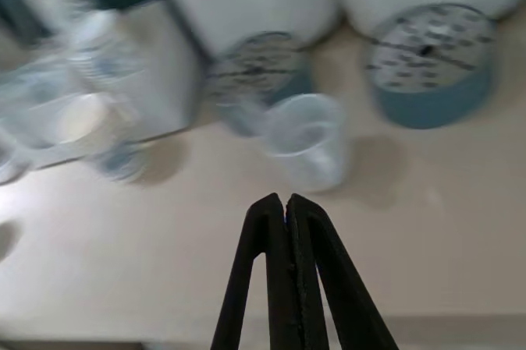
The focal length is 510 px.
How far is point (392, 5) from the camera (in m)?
0.507
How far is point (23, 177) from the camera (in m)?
0.788
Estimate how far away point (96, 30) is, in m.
0.582
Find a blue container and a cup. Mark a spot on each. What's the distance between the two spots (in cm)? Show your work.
Blue container: pixel (430, 55), depth ≈ 47.6 cm
Cup: pixel (305, 139), depth ≈ 48.2 cm
Gap across the image ≈ 14.1 cm
Depth gap = 48.2 − 47.6 = 0.6 cm
Total distance = √(gap across the image² + depth gap²) = √(14.1² + 0.6²) = 14.1 cm
